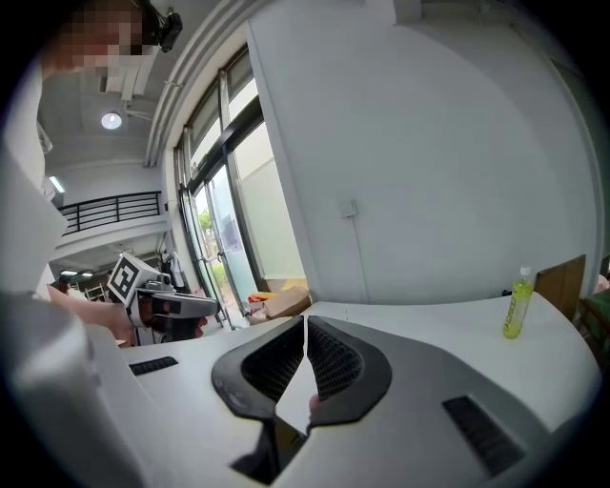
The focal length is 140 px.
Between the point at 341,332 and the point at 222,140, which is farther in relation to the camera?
the point at 222,140

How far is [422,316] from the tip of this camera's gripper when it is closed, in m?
0.579

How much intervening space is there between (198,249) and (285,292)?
2.420m

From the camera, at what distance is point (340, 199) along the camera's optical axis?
2.312 ft

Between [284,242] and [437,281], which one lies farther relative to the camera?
[284,242]

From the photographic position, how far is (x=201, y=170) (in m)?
1.768

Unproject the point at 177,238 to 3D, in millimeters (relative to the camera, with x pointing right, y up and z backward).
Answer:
(-2940, 123, -2655)

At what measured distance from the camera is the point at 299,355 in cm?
8.8

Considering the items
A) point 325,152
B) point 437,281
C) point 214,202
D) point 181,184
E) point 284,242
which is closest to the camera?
point 437,281

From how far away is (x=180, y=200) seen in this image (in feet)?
8.687

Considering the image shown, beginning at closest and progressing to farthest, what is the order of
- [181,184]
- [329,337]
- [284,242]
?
[329,337] → [284,242] → [181,184]

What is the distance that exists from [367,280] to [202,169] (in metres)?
2.521

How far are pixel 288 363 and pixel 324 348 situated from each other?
2.6cm

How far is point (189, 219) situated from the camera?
2600 mm

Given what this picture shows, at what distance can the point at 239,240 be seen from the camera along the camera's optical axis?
1.648 meters

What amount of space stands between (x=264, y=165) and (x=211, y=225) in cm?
136.3

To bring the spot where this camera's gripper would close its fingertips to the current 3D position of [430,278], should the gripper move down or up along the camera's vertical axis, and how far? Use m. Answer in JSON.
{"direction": "down", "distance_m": 0.109}

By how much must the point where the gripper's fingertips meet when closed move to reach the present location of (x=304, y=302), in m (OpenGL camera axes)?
(-0.005, -0.298, -0.723)

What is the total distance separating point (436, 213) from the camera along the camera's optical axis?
48.9 cm

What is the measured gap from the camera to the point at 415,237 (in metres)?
0.558

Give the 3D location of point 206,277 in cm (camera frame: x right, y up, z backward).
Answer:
(-202.4, -68.2, -254.2)

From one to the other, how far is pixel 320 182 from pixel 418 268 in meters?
0.651

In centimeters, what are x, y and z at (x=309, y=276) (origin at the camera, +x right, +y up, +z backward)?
(1.7, -20.3, -87.7)

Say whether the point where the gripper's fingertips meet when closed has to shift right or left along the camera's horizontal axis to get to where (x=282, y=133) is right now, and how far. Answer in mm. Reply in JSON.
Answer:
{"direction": "left", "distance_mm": 145}

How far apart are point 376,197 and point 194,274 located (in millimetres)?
3772

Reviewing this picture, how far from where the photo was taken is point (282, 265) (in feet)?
4.517

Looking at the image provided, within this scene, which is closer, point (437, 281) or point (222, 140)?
point (437, 281)
